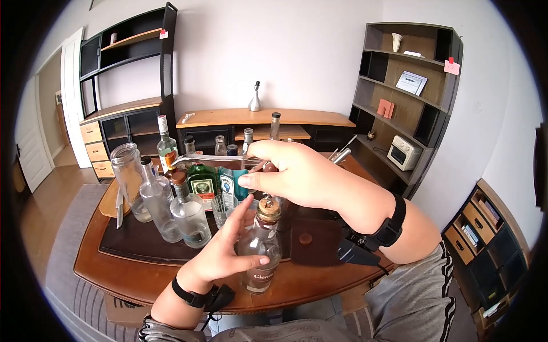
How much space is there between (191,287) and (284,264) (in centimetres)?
28.1

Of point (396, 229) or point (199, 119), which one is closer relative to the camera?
point (396, 229)

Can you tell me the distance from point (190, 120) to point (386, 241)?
1.621 metres

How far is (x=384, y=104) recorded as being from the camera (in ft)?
5.513

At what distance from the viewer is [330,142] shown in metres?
1.948

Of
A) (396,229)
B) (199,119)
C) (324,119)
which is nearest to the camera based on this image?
(396,229)

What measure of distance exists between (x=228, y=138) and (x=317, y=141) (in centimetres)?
93.5

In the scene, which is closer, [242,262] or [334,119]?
[242,262]

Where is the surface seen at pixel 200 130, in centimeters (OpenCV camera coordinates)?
(-70.8, -32.0, 141.0)

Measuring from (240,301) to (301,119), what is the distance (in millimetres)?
1828

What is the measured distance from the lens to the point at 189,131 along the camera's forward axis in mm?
1367

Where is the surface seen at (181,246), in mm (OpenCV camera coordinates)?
(-295, 239, 423)

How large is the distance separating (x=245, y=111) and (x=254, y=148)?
5.540 ft

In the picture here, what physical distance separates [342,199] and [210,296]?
0.278m

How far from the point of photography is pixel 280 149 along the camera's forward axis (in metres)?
0.184

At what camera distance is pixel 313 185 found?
0.568ft

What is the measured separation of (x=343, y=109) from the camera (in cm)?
219.4

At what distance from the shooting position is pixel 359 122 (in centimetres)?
207.7

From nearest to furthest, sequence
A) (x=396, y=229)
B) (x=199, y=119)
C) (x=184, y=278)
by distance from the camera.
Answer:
(x=396, y=229)
(x=184, y=278)
(x=199, y=119)

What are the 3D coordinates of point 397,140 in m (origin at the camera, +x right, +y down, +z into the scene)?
(1.230, -0.274, 1.541)

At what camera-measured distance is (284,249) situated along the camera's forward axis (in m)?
0.476

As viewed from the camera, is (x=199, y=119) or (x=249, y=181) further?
(x=199, y=119)

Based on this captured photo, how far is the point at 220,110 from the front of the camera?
1.646 m
